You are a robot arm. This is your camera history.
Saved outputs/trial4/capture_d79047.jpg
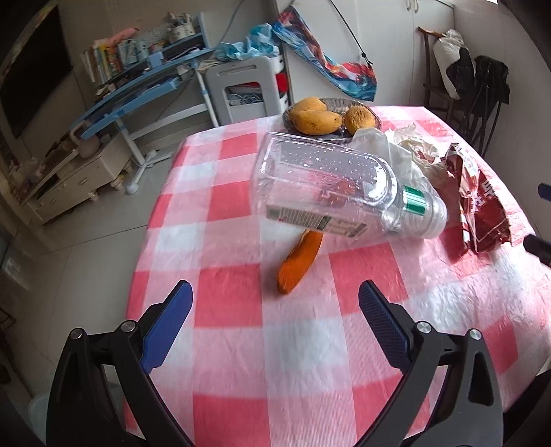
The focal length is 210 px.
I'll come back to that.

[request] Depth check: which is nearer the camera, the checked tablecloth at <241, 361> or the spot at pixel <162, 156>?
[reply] The checked tablecloth at <241, 361>
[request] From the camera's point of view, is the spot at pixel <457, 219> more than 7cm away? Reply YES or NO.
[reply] YES
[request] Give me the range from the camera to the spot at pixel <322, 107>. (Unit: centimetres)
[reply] 28.5cm
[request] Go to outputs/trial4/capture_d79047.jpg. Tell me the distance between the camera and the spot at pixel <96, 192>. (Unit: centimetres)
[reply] 118.5cm
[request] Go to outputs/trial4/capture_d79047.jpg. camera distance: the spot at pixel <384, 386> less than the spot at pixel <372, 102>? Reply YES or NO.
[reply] YES
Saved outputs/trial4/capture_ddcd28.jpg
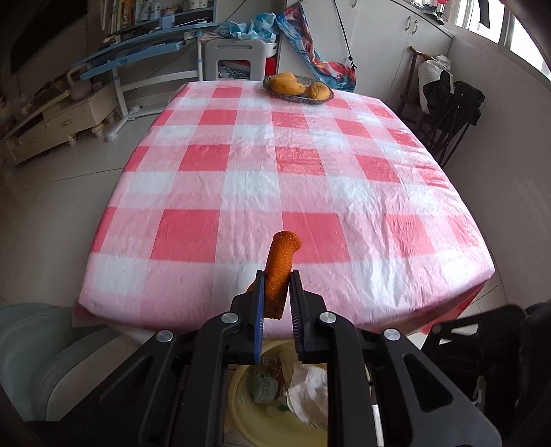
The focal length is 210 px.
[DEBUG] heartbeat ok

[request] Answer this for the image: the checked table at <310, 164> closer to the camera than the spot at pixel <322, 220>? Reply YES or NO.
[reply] NO
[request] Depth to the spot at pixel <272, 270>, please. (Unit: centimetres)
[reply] 11.2cm
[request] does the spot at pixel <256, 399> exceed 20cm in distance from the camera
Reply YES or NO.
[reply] YES
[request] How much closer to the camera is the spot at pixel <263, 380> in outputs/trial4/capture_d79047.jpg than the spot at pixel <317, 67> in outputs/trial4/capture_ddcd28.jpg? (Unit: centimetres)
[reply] 81.0cm
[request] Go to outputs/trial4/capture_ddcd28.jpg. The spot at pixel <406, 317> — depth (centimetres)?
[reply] 15.1cm
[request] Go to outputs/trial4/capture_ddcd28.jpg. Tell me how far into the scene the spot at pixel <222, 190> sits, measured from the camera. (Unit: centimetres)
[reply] 20.4cm
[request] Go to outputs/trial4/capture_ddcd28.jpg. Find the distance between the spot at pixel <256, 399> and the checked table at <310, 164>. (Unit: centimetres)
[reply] 49.1cm
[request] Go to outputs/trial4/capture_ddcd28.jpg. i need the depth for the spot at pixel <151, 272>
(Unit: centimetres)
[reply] 14.4cm
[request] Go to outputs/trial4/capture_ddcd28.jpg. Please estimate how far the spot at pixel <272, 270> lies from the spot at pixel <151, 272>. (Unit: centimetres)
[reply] 10.2cm
